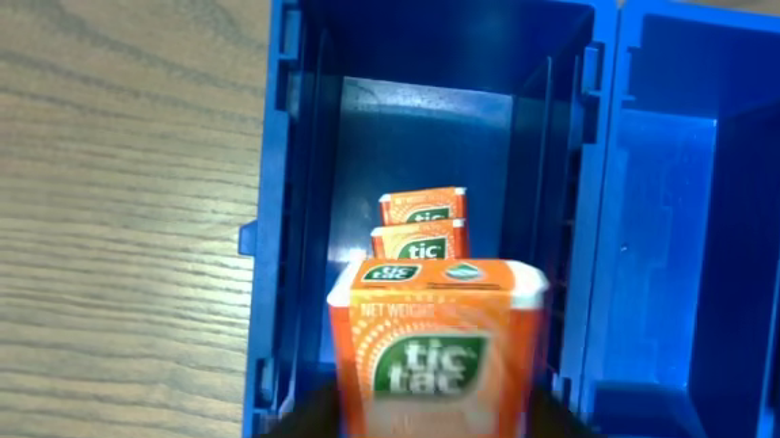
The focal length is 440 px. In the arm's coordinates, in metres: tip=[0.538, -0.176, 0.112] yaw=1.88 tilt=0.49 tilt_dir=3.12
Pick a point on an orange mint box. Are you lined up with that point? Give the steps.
Orange mint box: at (434, 355)
Going straight down, the gripper lands at: (425, 407)
Error right in the picture ≈ 0.000 m
Error up in the picture ≈ 0.016 m
Picture right, in the arm's axes = (cos(yaw), sin(yaw)) = (cos(1.88), sin(1.88)) = (-0.304, 0.953)
Picture up, in the arm's axes = (-sin(yaw), cos(yaw)) = (-0.953, -0.304)
Move = error right * picture right + error up * picture up = 0.000 * (-0.304, 0.953) + 0.016 * (-0.953, -0.304) = (-0.015, -0.005) m
New position = tip + move = (0.538, -0.176) + (-0.015, -0.005) = (0.523, -0.181) m
Length of the move = sqrt((-0.015)^2 + (-0.005)^2) = 0.016 m
Lined up (within 0.02 m)? 0.016 < 0.02, so yes
